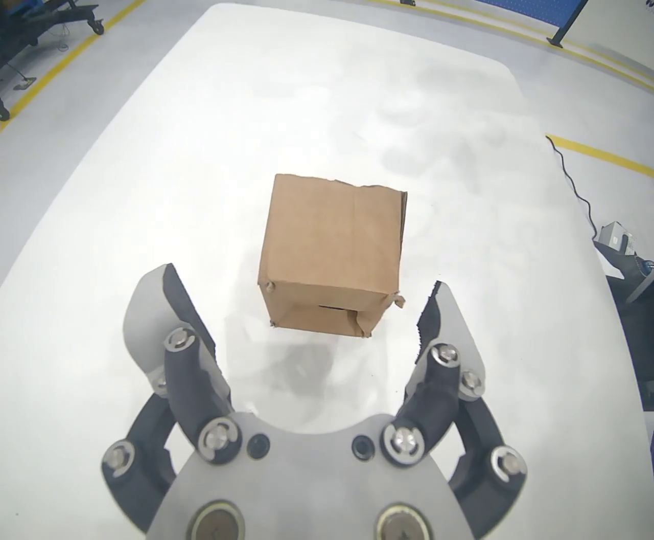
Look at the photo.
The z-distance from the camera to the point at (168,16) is 1.65m.
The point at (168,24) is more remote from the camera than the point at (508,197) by 1.31m.
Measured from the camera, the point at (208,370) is 0.07m away.
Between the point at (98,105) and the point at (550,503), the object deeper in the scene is the point at (98,105).
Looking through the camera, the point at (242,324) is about 0.19m away.
